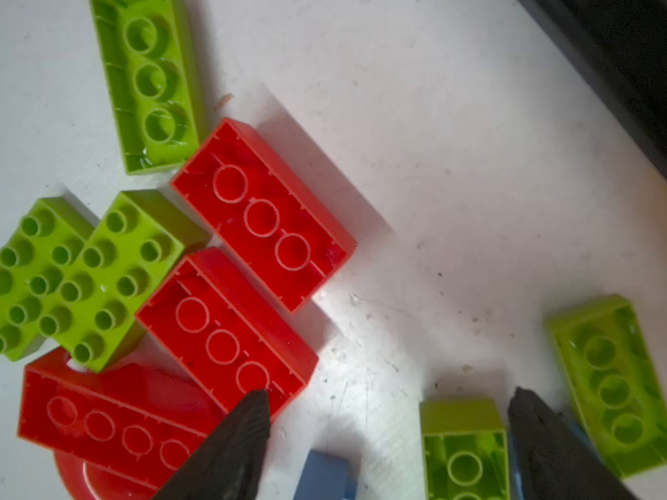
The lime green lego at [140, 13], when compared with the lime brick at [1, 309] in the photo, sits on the right.
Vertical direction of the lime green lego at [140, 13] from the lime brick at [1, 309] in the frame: up
